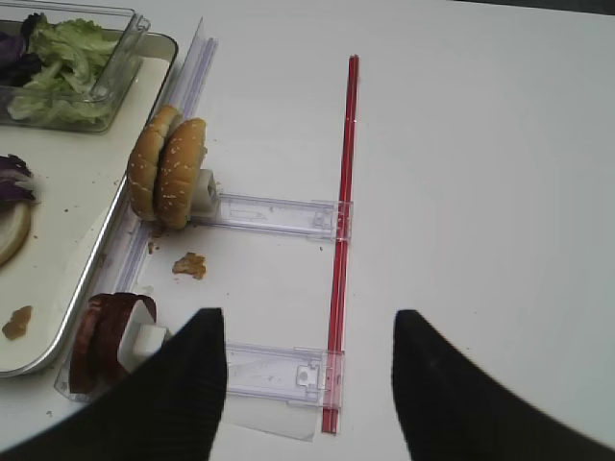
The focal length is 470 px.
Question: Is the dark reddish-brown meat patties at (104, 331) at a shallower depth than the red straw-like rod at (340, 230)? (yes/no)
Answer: yes

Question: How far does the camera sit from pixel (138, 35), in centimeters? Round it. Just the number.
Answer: 47

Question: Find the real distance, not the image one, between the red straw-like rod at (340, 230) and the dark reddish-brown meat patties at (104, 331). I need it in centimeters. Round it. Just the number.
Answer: 19

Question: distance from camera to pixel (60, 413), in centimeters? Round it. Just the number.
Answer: 30

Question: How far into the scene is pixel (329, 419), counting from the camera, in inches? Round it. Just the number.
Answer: 12

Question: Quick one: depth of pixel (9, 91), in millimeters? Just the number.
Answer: 412

